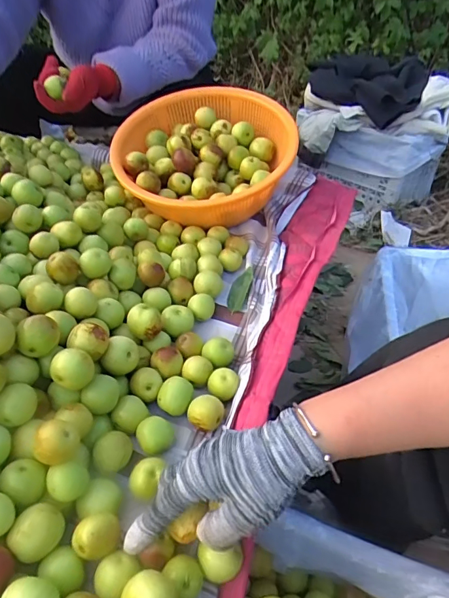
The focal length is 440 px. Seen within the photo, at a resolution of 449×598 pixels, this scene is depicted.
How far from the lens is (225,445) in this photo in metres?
0.306

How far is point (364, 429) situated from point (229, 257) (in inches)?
12.46

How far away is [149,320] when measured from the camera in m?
0.440

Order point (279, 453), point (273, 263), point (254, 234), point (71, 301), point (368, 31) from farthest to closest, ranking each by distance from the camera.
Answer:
point (368, 31) > point (254, 234) > point (273, 263) > point (71, 301) > point (279, 453)

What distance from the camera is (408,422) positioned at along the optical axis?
296 mm

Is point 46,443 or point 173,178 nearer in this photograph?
point 46,443

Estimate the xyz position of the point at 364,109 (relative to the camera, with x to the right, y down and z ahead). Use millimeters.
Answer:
(416, -564, 1310)

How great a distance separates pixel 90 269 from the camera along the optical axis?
48.1 cm

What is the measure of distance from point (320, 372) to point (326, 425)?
0.623 m

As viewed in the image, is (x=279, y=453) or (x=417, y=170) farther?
(x=417, y=170)

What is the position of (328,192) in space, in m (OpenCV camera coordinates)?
(0.158, -0.161, 0.668)

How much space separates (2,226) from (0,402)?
9.87 inches

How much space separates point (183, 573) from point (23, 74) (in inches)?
42.86

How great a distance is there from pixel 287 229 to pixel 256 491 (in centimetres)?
41.8

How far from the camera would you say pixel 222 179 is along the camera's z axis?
2.141 ft

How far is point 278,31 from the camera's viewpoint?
5.767ft

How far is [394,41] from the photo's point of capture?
167.6cm

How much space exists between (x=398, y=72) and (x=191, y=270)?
118.4 centimetres

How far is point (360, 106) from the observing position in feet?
4.312

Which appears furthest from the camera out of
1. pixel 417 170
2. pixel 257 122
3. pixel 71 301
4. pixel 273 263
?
pixel 417 170

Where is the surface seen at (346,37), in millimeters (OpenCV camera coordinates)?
(477, -1021, 1717)

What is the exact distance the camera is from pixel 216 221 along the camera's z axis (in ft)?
1.982

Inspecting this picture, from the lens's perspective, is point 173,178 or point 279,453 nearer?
point 279,453
